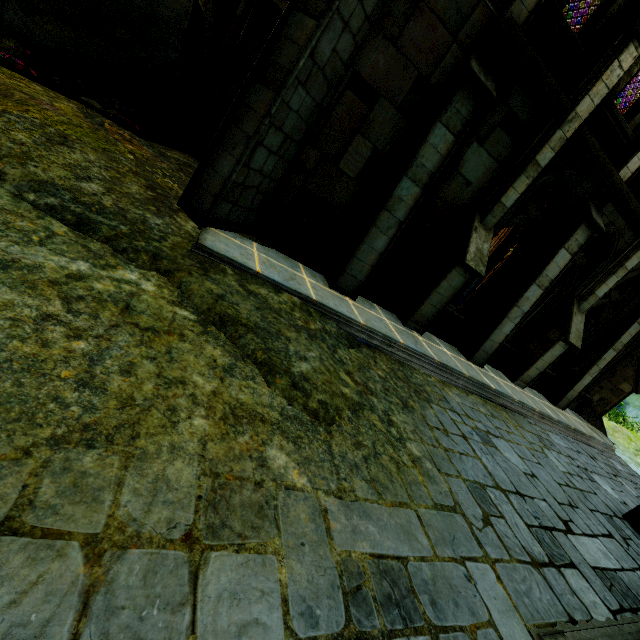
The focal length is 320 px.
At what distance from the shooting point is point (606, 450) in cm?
1150

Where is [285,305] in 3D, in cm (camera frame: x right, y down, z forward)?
(-55, -23, 510)

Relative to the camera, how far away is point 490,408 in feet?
24.9

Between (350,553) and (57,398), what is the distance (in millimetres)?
2314

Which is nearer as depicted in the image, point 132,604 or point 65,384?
point 132,604

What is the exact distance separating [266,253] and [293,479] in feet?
14.7

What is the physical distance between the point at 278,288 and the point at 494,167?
5.59 metres

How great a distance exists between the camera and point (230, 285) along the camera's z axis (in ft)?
15.0

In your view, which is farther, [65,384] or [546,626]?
[546,626]

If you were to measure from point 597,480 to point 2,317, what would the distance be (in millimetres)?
11487

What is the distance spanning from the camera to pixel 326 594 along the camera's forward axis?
2.06 metres

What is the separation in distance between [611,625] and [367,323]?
485 cm

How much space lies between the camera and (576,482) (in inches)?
269

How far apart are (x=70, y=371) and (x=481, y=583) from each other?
3.90 metres

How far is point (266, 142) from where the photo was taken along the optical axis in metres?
5.21

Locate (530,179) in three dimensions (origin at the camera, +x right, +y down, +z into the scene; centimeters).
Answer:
(464, -310, 706)

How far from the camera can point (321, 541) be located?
233 cm

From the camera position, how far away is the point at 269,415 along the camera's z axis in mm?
3086

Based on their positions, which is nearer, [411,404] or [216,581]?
[216,581]

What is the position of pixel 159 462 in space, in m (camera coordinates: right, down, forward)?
(-1.07, 0.95, 2.14)

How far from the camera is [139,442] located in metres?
2.14

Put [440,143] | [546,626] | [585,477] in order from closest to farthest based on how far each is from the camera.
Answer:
[546,626] → [440,143] → [585,477]

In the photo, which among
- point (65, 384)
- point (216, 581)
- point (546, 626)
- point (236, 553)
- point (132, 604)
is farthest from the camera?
point (546, 626)
